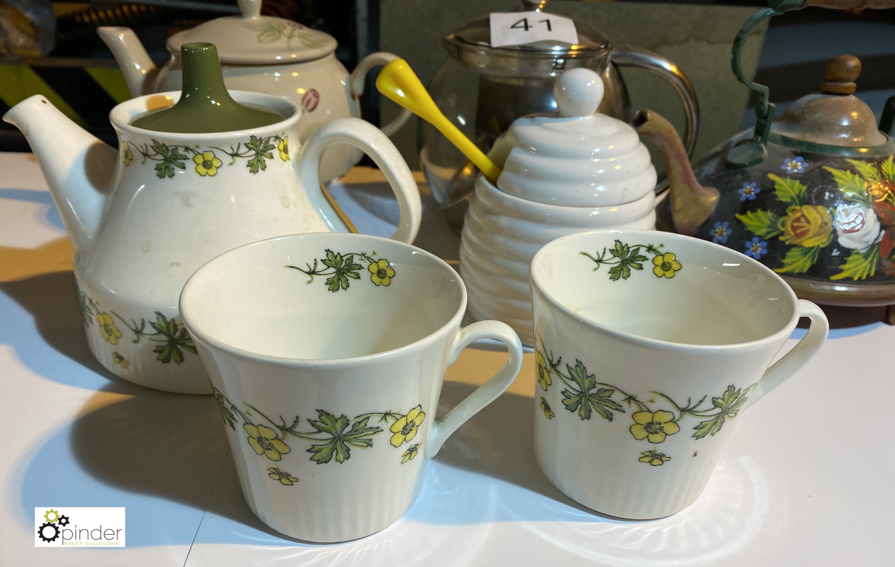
How wide is the white ceramic honey pot at (551,194), so I know how far to open the claw, in cm? 10.9 cm
Need to know how long the green teapot lid knob is before moving on. Give it in cm. 6.2 cm
What's the camera's distance to the white ceramic honey pot at (551,194), in cm? 40.6 cm
